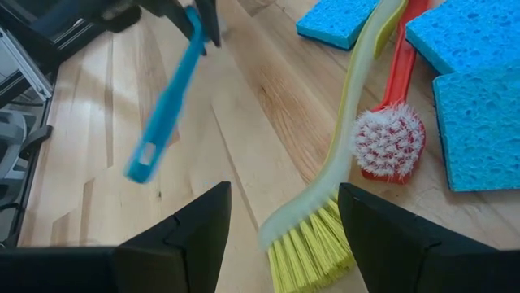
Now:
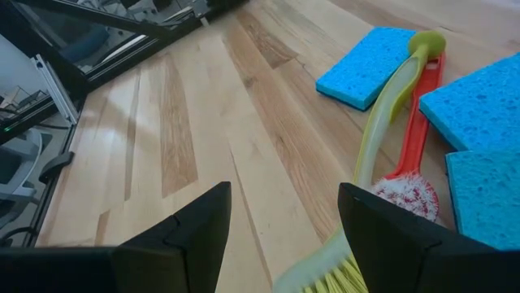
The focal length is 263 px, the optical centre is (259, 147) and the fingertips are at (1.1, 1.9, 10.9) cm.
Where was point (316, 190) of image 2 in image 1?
[301, 136]
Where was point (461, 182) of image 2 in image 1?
[449, 107]
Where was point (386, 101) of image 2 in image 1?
[370, 33]
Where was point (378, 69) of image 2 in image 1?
[362, 3]
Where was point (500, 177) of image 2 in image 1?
[489, 96]
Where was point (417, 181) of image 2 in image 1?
[402, 111]
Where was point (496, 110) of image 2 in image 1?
[488, 28]
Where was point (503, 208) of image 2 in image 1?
[492, 130]
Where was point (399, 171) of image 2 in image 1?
[384, 103]
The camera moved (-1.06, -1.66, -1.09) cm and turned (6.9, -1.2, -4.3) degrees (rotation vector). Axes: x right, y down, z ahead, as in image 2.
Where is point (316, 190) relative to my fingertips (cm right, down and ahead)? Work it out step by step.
In image 1: (301, 136)
Lens distortion: small
Corrected for the turn = (301, 136) rotated by (-6.9, 1.2, 4.3) degrees = (306, 171)
Shift in y = 171 - 190 = -19 px
Pixels from centre = 171 - 147 = 24 px
Depth = (focal length × move down - pixels from centre × move ahead) / shift = (263 × (-1.66) - 24 × (-1.09)) / (-19) = (-436.58 - (-26.16)) / (-19) = -410.42 / (-19) = 21.6 cm
Right of the camera = (x - centre x) × depth / focal length = (316 - 259) × 21.6 / 263 = 4.7 cm
Down from the camera = (y - centre y) × depth / focal length = (190 - 147) × 21.6 / 263 = 3.5 cm
From the fingertips = (right, down, depth) - fingertips = (4.7, 3.5, 21.6) - (1.1, 1.9, 10.9) = (3.6, 1.6, 10.7) cm
Between the fingers? no
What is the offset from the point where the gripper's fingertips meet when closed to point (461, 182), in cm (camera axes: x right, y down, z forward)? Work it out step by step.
In image 1: (449, 107)
Lens distortion: small
Corrected for the turn = (449, 107) rotated by (-6.9, 1.2, 4.3) degrees = (457, 153)
Shift in y = 153 - 182 = -29 px
Pixels from centre = 153 - 147 = 6 px
Depth = (focal length × move down - pixels from centre × move ahead) / shift = (263 × (-1.66) - 6 × (-1.09)) / (-29) = (-436.58 - (-6.54)) / (-29) = -430.04 / (-29) = 14.8 cm
Right of the camera = (x - centre x) × depth / focal length = (461 - 259) × 14.8 / 263 = 11.4 cm
Down from the camera = (y - centre y) × depth / focal length = (182 - 147) × 14.8 / 263 = 2.0 cm
From the fingertips = (right, down, depth) - fingertips = (11.4, 2.0, 14.8) - (1.1, 1.9, 10.9) = (10.3, 0.1, 3.9) cm
Between the fingers? no
